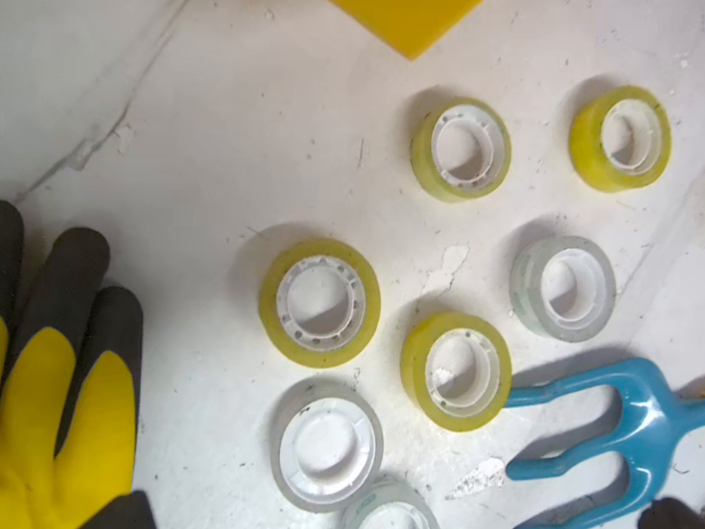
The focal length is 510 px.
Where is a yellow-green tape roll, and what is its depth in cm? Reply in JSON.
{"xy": [457, 355], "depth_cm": 23.7}
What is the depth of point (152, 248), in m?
0.202
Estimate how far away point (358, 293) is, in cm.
21.1
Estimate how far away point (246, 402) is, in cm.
20.9
